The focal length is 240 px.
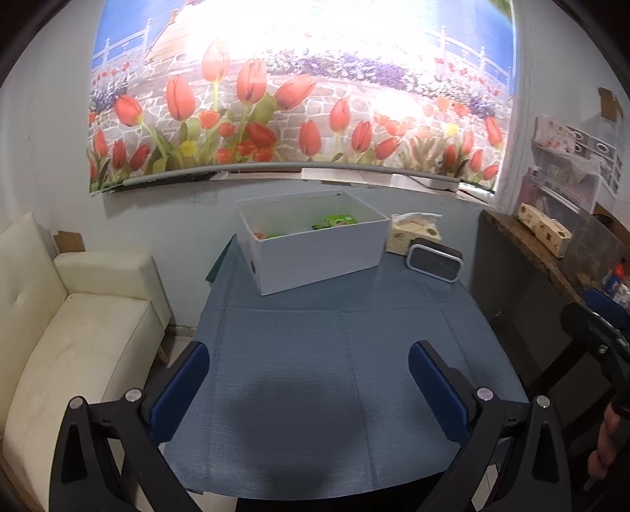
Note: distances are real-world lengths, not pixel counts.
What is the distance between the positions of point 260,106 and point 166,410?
64.7 centimetres

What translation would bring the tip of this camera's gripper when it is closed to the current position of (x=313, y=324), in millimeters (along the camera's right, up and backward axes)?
(5, -54, -274)

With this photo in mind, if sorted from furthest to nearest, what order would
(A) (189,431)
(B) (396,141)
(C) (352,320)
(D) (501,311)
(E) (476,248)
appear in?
(D) (501,311), (E) (476,248), (B) (396,141), (C) (352,320), (A) (189,431)

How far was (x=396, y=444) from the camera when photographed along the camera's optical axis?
0.24 meters

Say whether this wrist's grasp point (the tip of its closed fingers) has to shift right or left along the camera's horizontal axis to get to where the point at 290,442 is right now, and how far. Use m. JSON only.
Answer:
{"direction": "left", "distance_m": 0.024}

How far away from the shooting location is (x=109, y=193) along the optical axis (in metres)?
0.61

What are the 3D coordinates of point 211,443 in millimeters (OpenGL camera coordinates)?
(-122, -210, -223)

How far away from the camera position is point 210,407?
0.867ft

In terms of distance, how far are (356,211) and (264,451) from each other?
21.45 inches

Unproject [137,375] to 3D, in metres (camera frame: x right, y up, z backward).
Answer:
(-0.591, -0.353, -0.610)

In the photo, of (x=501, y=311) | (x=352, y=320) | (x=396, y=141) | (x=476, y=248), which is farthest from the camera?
(x=501, y=311)

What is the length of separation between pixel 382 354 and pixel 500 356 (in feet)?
0.84

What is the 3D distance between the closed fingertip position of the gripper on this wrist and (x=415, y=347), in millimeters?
57

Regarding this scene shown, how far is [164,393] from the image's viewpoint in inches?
2.63

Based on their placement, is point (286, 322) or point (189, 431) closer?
point (189, 431)

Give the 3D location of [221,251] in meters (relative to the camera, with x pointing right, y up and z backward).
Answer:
(-0.302, 0.071, -0.783)

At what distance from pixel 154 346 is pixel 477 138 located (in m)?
1.42

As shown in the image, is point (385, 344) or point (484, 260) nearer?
point (385, 344)

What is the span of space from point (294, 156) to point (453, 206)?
1.826 ft

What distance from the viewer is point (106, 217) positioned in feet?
2.16

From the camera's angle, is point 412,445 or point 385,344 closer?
point 412,445

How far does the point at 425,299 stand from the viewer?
47.0 cm

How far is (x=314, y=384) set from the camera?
0.31 m

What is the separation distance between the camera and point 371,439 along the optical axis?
0.25m

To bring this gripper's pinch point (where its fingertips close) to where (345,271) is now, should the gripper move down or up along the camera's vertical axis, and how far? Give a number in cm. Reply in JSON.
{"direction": "up", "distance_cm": 3.6}

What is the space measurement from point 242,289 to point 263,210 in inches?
8.33

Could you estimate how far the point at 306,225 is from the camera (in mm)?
646
